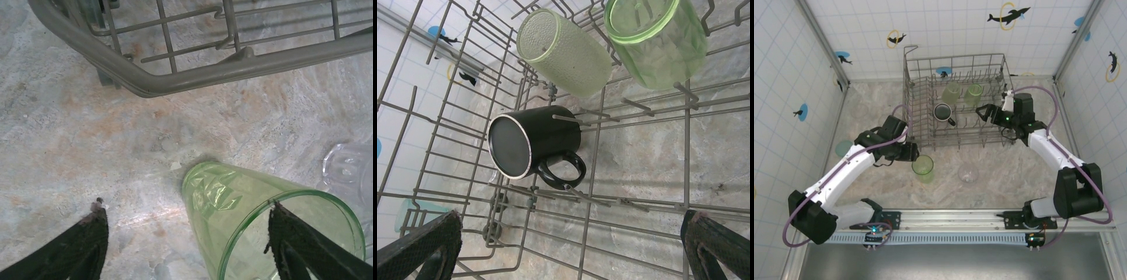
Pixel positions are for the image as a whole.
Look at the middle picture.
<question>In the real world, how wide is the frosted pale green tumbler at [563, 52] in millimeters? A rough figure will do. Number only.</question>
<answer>69</answer>
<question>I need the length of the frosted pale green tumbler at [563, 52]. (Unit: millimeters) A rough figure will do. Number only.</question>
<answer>130</answer>
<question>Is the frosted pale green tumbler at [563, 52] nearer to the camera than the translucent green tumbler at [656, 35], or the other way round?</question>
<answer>translucent green tumbler</answer>
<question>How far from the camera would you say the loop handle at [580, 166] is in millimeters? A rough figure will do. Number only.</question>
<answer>292</answer>
